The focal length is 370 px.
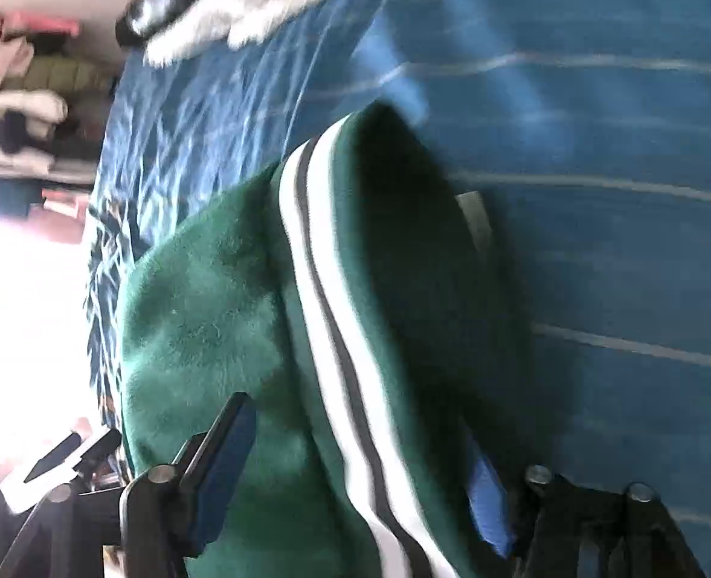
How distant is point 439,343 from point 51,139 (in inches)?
63.43

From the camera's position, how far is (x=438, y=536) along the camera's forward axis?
0.270 feet

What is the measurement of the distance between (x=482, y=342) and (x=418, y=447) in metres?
0.038

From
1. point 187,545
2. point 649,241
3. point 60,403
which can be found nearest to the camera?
point 187,545

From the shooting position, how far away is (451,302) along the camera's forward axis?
106 mm

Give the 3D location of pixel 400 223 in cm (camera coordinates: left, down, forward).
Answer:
(-1.3, -1.9, 10.7)

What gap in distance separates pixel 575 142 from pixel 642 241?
3.9 cm

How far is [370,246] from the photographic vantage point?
10.1 cm

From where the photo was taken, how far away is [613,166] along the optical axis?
0.094 m

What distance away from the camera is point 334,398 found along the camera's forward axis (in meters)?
0.107

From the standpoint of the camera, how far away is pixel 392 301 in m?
0.099

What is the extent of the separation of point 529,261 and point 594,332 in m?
0.032

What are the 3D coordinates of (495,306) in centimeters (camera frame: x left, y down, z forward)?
(-4.4, 0.5, 11.2)

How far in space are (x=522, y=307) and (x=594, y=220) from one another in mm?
38

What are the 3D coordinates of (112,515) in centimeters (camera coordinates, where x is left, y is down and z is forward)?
(5.5, 5.0, 5.9)

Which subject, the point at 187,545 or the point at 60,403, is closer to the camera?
the point at 187,545

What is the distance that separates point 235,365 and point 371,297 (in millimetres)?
61

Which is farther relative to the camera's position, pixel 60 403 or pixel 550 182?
pixel 60 403

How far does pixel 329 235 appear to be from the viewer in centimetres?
10.3

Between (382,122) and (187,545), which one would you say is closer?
(187,545)

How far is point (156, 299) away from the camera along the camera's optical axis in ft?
0.492

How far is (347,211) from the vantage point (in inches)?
3.96

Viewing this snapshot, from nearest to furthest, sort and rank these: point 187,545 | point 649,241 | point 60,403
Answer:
1. point 187,545
2. point 649,241
3. point 60,403
